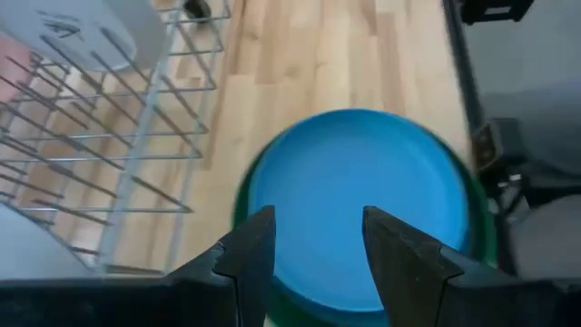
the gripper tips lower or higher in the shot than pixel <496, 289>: higher
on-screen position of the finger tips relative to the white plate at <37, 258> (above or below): above
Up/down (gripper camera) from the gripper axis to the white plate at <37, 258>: down
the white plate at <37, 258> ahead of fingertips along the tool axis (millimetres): 63
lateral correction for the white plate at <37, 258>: left
